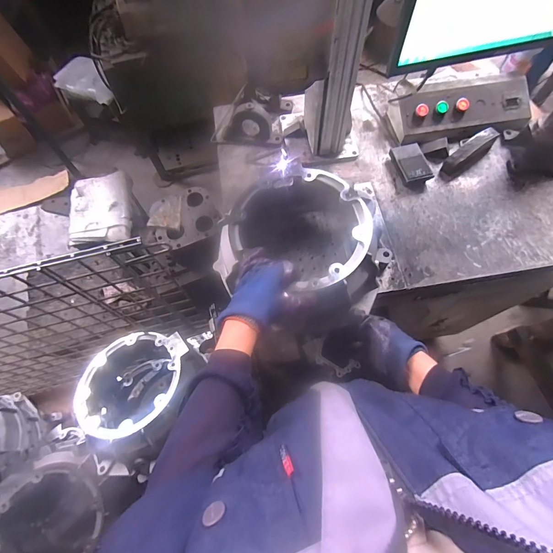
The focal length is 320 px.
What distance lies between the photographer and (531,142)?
2.339 feet

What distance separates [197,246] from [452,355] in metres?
1.121

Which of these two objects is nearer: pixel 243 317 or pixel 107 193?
pixel 243 317

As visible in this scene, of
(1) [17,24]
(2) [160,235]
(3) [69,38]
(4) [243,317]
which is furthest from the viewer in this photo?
(3) [69,38]

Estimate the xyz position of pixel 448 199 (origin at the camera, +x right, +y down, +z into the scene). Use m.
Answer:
(0.385, -0.172, 0.719)

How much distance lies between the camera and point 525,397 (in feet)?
4.037

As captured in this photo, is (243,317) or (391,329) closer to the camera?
(243,317)

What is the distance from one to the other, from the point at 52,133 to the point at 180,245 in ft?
4.148

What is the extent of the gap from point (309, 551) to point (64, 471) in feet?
2.873

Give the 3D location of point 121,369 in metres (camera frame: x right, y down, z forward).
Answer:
(-0.416, 0.249, 0.859)

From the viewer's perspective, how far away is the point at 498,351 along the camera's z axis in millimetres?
1274

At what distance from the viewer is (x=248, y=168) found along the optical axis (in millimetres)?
775

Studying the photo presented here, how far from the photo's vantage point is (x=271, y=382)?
1156 mm

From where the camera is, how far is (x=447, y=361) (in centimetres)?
132.5

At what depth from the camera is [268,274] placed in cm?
48.0

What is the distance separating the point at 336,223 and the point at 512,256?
14.31 inches

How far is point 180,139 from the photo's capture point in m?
1.658

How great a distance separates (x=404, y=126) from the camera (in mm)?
767

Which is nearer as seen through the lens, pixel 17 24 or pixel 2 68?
pixel 2 68

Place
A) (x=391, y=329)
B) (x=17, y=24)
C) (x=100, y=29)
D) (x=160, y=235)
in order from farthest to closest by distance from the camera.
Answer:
(x=17, y=24) > (x=100, y=29) > (x=160, y=235) > (x=391, y=329)

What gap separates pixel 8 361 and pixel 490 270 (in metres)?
1.158

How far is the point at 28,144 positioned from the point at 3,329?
143.6cm

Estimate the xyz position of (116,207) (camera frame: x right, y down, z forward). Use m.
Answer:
(-0.630, -0.272, 1.259)
